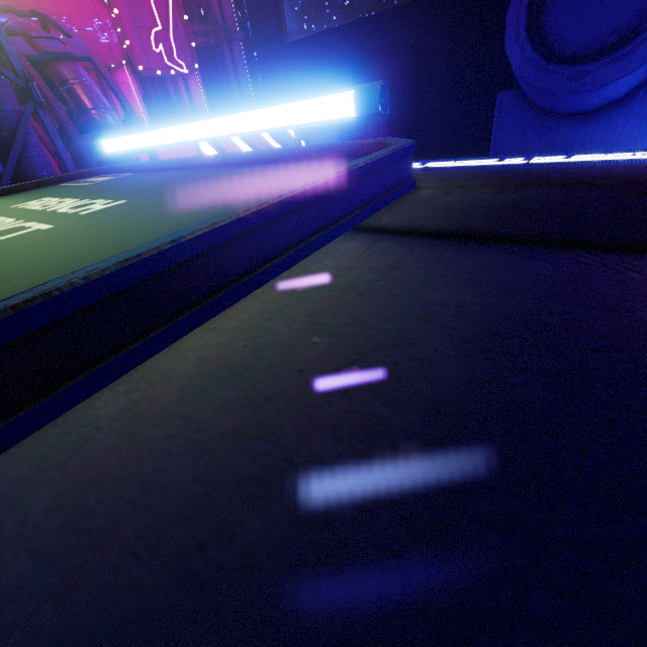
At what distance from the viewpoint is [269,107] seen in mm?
4012

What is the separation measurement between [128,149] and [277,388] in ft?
22.7

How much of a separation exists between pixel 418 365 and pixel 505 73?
174 ft

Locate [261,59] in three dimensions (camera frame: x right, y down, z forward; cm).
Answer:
(-615, -2614, 3198)

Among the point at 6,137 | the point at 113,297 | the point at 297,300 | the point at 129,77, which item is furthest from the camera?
the point at 129,77

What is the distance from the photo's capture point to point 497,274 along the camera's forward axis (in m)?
2.32

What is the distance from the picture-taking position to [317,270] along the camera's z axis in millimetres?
2826

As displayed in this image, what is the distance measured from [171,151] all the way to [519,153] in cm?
1890

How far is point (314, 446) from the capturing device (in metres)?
1.36

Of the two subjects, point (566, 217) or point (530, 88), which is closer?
point (566, 217)

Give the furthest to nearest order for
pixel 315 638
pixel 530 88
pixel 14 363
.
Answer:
pixel 530 88, pixel 14 363, pixel 315 638

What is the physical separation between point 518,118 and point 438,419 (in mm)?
21405

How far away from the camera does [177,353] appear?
2.08 m

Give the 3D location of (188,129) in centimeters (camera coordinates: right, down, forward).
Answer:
(-209, -300, 501)

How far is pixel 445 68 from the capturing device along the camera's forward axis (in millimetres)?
42250

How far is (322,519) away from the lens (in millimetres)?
1111

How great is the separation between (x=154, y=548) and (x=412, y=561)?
2.84 feet

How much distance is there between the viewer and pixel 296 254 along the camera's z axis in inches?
77.0

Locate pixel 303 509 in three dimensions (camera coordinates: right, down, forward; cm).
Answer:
(-7, 66, 115)

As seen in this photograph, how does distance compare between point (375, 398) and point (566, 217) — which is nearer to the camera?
point (375, 398)

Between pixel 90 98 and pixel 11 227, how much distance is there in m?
9.74

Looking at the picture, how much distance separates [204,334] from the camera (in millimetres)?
2223

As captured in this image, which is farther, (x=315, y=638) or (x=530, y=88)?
(x=530, y=88)
